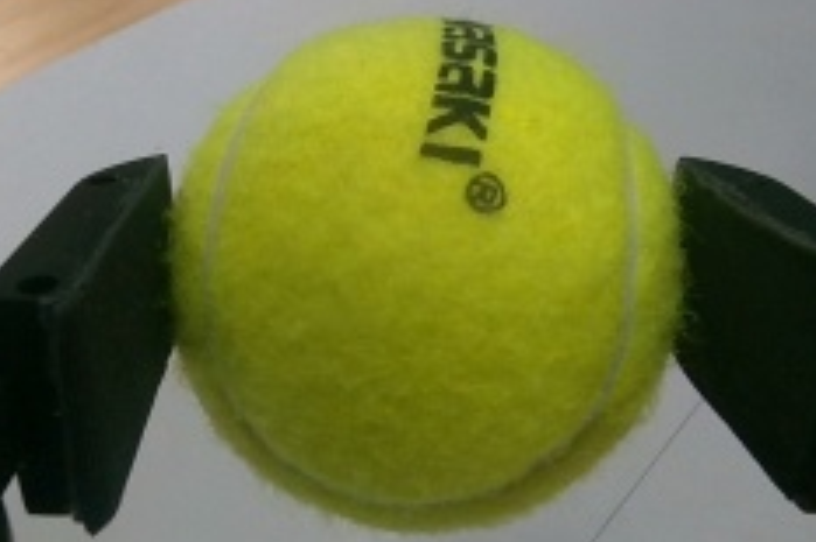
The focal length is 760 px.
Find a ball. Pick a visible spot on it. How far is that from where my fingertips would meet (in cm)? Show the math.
Where the fingertips would meet: at (404, 243), depth ≈ 10.8 cm
Ball: at (425, 267), depth ≈ 8.6 cm
Ahead = object depth − fingertip depth = 8.6 − 10.8 = -2.2 cm
Right of the fingertips ≈ 0.1 cm
Down from the fingertips ≈ 0.4 cm
Total distance = √(ahead² + right² + down²) = √((-2.2)² + 0.1² + 0.4²) = 2.2 cm
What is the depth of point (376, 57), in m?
0.09
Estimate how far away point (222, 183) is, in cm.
9.4
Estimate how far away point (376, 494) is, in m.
0.10
